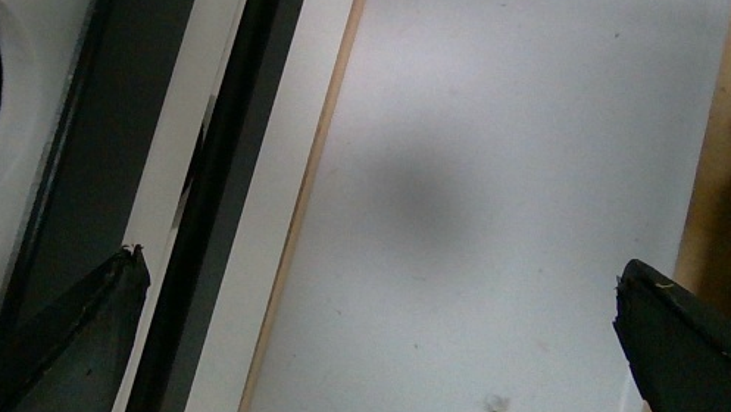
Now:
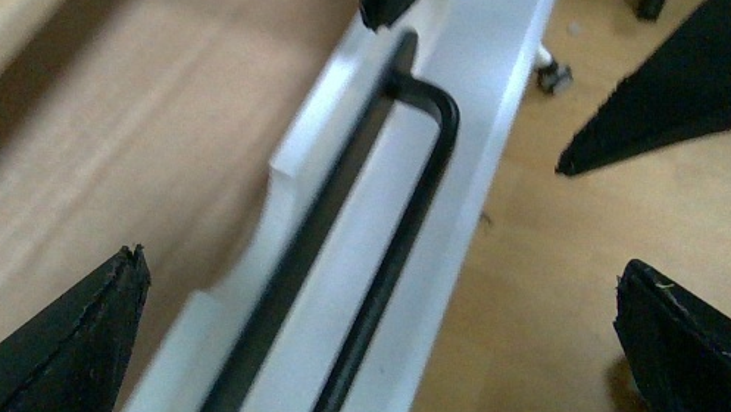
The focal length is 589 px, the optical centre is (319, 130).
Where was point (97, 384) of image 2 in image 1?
on the gripper
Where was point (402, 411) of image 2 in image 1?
hidden
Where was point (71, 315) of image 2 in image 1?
on the gripper
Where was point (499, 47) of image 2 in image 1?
out of view
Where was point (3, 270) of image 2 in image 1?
hidden
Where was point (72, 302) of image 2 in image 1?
on the gripper
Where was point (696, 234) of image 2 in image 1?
out of view
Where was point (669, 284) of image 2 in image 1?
on the gripper
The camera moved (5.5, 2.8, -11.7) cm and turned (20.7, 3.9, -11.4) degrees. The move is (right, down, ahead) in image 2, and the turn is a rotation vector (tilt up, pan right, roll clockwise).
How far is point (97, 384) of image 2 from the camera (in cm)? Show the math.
Match in image 1: it moves with the camera, so can't triangulate
Depth by eye ≈ 8.5 cm
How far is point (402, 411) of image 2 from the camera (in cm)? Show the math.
Match in image 1: hidden, so can't triangulate
Depth by eye ≈ 31.1 cm
